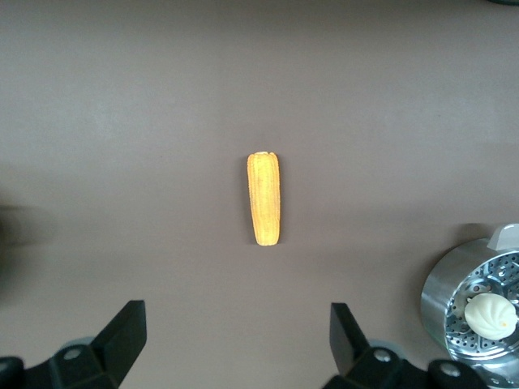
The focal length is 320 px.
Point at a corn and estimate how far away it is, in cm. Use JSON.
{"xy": [265, 198], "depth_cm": 50.5}
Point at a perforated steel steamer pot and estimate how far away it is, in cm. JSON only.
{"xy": [445, 293], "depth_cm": 51.0}
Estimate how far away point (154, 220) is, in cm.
54.9
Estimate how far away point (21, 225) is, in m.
0.55
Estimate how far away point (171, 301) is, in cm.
57.0
